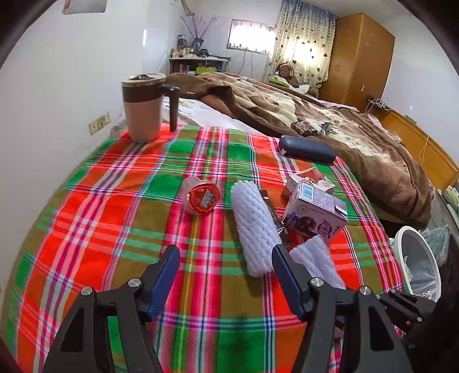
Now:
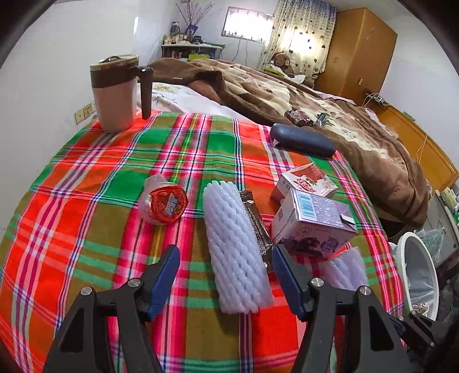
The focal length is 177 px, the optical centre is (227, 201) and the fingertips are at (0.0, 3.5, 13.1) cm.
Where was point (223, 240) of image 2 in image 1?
[248, 222]
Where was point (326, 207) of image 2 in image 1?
[323, 197]
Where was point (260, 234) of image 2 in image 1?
[275, 220]
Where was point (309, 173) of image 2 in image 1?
[311, 175]
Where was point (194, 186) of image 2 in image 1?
[221, 187]
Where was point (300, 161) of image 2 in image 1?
[305, 166]
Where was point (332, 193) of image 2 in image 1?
[331, 190]
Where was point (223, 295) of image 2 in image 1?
[250, 261]
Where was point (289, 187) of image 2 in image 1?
[295, 185]
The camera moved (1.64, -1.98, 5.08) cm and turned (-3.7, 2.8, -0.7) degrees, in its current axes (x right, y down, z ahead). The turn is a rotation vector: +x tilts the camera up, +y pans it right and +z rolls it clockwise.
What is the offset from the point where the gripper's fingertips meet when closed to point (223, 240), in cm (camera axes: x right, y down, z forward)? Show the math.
Match in image 1: (248, 222)
Lens distortion: small
Corrected for the turn = (248, 222) rotated by (3.7, -2.8, 0.7) degrees = (239, 211)
Parallax in y = 211 - 240 = -29 px
Pixels from centre = 211 - 201 = 10 px
Depth = (focal length * move down - pixels from centre * move ahead) / parallax = (177 * (-1.98) - 10 * 5.08) / (-29) = (-350.46 - 50.8) / (-29) = -401.26 / (-29) = 13.8 cm
Right of the camera = (x - centre x) * depth / focal length = (223 - 227) * 13.8 / 177 = -0.3 cm
Down from the camera = (y - centre y) * depth / focal length = (240 - 201) * 13.8 / 177 = 3.0 cm
Offset = (right, down, depth) - fingertips = (-0.3, 3.0, 13.8) - (0.0, 3.5, 13.1) = (-0.3, -0.5, 0.7) cm
Would closing now pinch that exact spot? maybe
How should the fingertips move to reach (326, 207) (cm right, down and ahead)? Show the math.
Match in image 1: (323, 197)
Lens distortion: too large to triangulate
Estimated depth ~ 13.7 cm
Right of the camera ~ 8.6 cm
Down from the camera ~ 0.5 cm
Offset = (right, down, depth) - fingertips = (8.6, 0.5, 13.7) - (0.0, 3.5, 13.1) = (8.6, -3.0, 0.6) cm
Would closing now pinch that exact spot? no
